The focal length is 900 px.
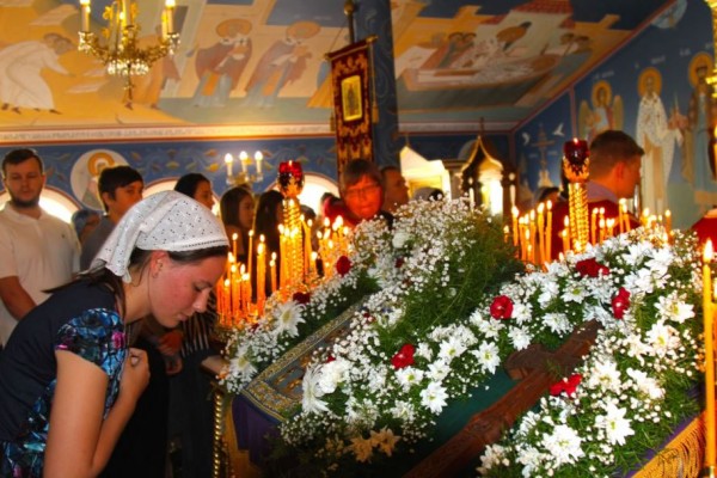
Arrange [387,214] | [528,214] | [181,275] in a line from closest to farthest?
1. [181,275]
2. [528,214]
3. [387,214]

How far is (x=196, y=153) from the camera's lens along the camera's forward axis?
582 inches

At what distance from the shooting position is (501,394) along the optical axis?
8.12ft

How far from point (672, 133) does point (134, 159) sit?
28.0ft

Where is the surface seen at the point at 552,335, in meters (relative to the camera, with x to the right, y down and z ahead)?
(0.55, 0.27, 2.58)

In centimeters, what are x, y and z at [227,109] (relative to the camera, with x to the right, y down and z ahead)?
(-208, -206, 1437)

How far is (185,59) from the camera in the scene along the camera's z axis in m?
12.8

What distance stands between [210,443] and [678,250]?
3.13m

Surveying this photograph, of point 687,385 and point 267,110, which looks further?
point 267,110

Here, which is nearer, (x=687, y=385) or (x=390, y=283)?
(x=687, y=385)

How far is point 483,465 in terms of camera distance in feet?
7.26

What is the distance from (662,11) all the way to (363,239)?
483 inches

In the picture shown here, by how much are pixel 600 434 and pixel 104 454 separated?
1129 mm

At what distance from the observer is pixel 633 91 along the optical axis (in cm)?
1518

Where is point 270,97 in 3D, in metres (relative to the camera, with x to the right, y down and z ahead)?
(-1.40, -2.25, 14.38)

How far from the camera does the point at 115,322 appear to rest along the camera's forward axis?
203 cm

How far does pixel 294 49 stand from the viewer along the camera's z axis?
1329cm

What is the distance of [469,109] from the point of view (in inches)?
664

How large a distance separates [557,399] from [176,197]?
1038 mm

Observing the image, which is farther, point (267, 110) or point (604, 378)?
point (267, 110)

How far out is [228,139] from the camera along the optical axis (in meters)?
14.9

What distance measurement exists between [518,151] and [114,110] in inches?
325

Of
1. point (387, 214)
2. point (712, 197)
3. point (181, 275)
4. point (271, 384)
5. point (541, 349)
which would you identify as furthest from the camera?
point (712, 197)
